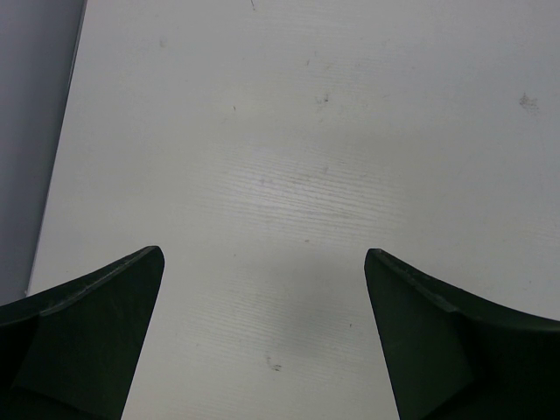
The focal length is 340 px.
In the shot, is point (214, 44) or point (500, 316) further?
point (214, 44)

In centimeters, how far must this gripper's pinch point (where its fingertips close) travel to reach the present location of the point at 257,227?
20.0

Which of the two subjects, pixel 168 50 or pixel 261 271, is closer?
pixel 261 271

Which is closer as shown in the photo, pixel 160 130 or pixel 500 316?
pixel 500 316

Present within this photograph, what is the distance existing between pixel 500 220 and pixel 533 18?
19.9 centimetres

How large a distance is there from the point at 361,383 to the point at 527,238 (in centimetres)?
20.9

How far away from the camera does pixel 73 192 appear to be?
0.375m

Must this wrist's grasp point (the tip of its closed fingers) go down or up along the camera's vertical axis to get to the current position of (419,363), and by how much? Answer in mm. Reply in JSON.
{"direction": "down", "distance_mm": 24}

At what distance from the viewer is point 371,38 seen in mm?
346

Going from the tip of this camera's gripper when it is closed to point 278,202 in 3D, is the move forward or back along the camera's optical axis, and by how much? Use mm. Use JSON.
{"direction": "forward", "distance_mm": 199}

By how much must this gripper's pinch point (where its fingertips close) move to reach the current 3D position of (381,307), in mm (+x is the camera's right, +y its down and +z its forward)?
(45, 17, -23)

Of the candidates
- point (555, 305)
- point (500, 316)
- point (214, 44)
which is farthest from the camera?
point (214, 44)

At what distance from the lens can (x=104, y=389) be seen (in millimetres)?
101

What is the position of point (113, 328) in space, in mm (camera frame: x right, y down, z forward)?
(-51, 35, 106)

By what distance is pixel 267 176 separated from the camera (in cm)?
35.1

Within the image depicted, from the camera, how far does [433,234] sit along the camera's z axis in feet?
1.079

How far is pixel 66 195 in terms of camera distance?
1.233 feet

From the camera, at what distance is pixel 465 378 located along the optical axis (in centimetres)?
7.1

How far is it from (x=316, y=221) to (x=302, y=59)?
0.168 metres

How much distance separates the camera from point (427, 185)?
1.089 feet

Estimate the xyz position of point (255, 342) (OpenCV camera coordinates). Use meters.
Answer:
(-0.021, 0.127, 0.343)

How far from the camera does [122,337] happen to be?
0.369 feet

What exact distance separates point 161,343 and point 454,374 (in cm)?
33.5

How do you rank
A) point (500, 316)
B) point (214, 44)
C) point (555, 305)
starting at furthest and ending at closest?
point (214, 44) > point (555, 305) > point (500, 316)

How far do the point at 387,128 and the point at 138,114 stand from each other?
264 millimetres

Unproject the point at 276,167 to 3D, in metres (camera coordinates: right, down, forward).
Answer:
(0.000, -0.049, 0.350)

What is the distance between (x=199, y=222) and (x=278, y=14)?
235mm
